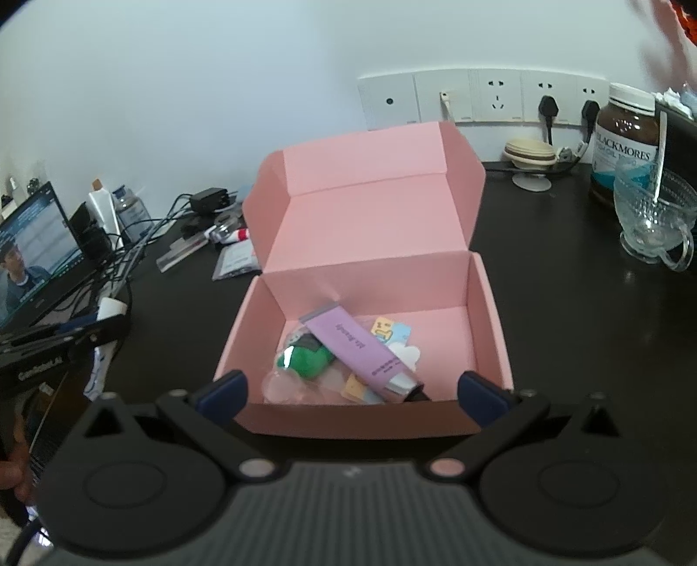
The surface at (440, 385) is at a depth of 21.4 centimetres.
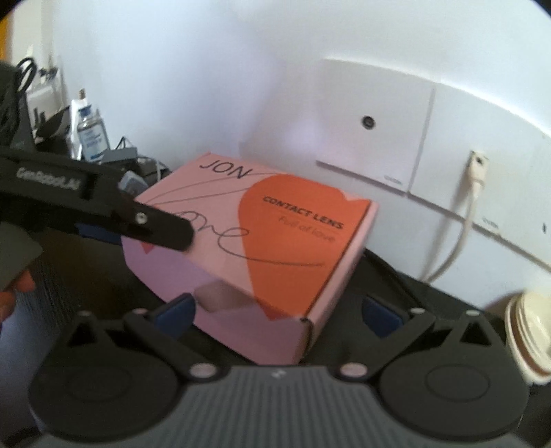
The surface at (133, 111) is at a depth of 35.7 centimetres.
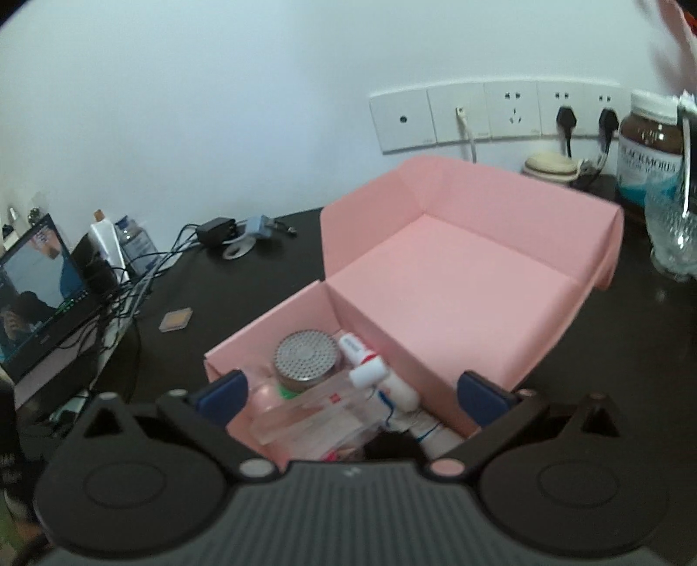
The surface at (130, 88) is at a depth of 40.9 centimetres.
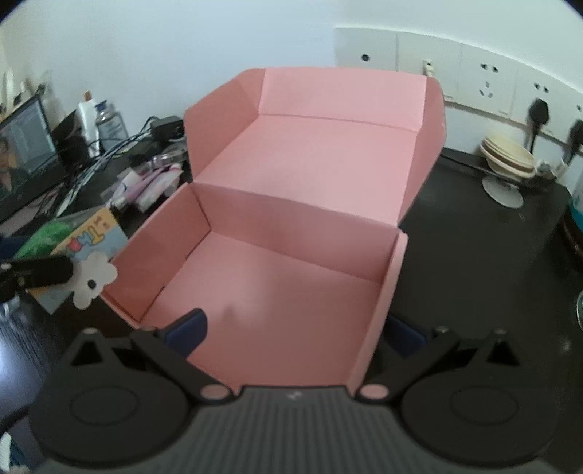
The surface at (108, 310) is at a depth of 20.2 centimetres.
